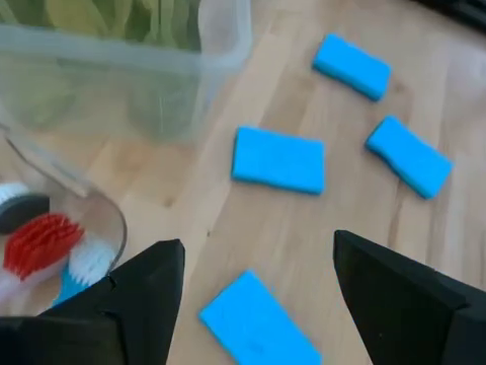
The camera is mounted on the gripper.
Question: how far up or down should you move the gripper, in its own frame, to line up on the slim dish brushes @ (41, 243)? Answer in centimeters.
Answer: Go 6.8 centimeters down.

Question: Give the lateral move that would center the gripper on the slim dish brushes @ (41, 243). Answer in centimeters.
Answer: It comes to 14.7 centimeters to the left.

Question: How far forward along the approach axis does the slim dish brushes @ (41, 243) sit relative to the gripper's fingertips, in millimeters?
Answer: I'd say 115 millimeters.

